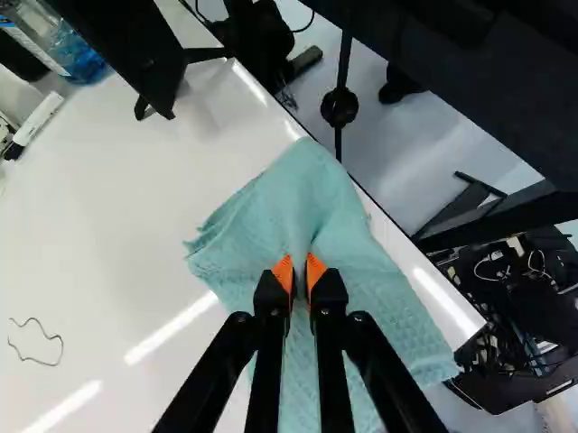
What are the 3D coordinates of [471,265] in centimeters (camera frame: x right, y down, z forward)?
(61.1, 14.4, 74.9)

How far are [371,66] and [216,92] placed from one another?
123.9 cm

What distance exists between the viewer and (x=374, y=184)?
102.7 cm

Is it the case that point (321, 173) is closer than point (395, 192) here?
Yes

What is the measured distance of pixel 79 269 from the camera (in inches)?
9.46

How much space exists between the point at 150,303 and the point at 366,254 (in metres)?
0.222

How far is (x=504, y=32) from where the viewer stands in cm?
15.2

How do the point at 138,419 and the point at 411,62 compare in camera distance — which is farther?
the point at 411,62

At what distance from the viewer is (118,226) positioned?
24.7cm

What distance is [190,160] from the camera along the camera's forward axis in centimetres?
25.7

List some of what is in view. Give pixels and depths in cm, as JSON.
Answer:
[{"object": "towel", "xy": [398, 306], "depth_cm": 18.2}]

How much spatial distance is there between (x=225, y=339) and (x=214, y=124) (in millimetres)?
247

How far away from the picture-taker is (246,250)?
0.208 metres

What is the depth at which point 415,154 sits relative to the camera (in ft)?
3.397

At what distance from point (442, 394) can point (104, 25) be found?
1265 millimetres

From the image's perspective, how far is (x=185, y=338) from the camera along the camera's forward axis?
0.208 metres

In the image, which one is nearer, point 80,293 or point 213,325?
point 213,325

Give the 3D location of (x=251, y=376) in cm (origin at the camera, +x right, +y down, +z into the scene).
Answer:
(-4.1, 13.5, 19.0)
